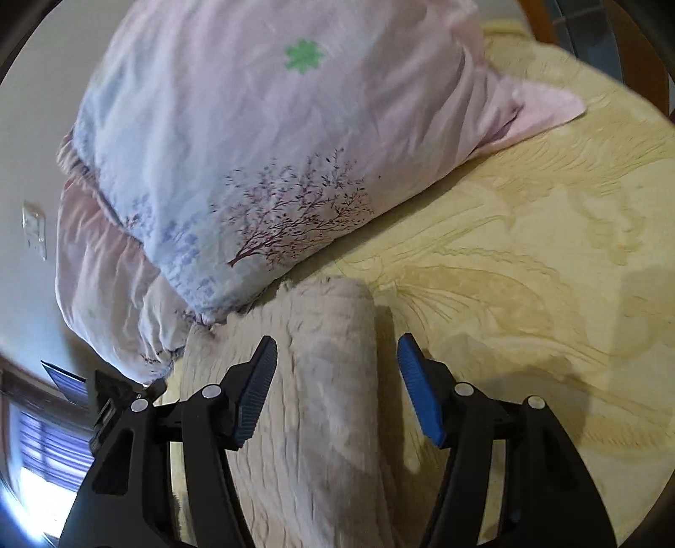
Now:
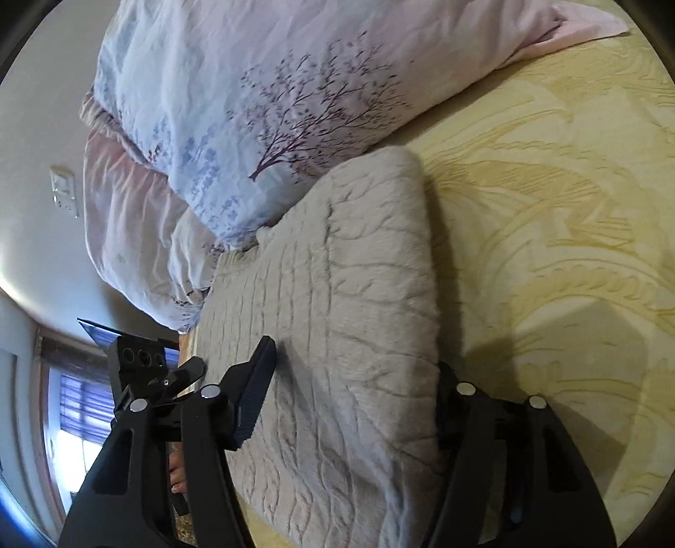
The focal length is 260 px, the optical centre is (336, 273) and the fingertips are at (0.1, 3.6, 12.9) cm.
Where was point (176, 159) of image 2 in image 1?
[157, 235]
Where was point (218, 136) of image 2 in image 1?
[201, 224]
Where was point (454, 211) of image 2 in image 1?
[409, 309]
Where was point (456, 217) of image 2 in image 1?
[410, 314]
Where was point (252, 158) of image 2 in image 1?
[231, 248]
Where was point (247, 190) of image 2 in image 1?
[225, 273]
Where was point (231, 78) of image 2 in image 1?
[216, 174]
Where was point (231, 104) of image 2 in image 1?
[215, 198]
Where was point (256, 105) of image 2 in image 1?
[238, 204]
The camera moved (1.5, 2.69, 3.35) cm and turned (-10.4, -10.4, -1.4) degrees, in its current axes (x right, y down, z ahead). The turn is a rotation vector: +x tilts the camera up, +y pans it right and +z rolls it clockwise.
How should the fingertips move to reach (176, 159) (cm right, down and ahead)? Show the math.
Same point in image 1: (157, 235)
Lens distortion: significant, but it mostly cancels in the depth
Without the rotation = (157, 235) rotated by (10.4, 10.4, 1.4) degrees = (215, 188)
Shift in x = 215 − 176 = 39 px
Pixels from centre = 215 − 336 = -121 px
Depth = (focal length × move right − pixels from centre × move ahead) ÷ shift = (260 × 1.5 − (-121) × 3.35) ÷ 39 = (390 − (-405.35)) ÷ 39 = 795.35 ÷ 39 = 20.4 cm
Right of the camera ≈ -15.9 cm
Down from the camera ≈ -11.4 cm
Offset = (right, down, depth) − fingertips = (-15.9, -11.4, 20.4) − (0.1, 3.6, 12.9) = (-16.0, -15.0, 7.5) cm
Is that point where the fingertips would close? no
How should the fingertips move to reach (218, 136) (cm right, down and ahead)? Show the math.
Same point in image 1: (201, 224)
Lens distortion: too large to triangulate
Estimated depth ≈ 16.3 cm
Right of the camera ≈ -9.0 cm
Down from the camera ≈ -10.5 cm
Offset = (right, down, depth) − fingertips = (-9.0, -10.5, 16.3) − (0.1, 3.6, 12.9) = (-9.1, -14.1, 3.4) cm
Is that point where the fingertips would close? no
